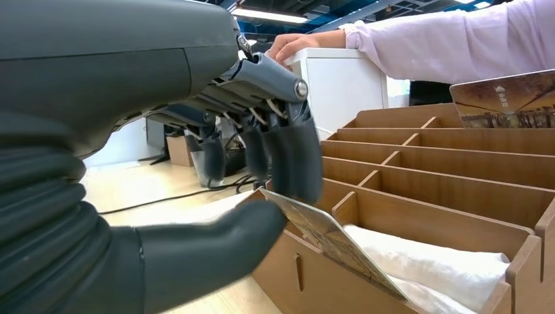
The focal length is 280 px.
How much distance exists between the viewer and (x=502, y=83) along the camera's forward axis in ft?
0.490

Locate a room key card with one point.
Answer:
(334, 242)

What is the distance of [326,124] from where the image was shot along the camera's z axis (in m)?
0.486

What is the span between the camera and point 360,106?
20.69 inches
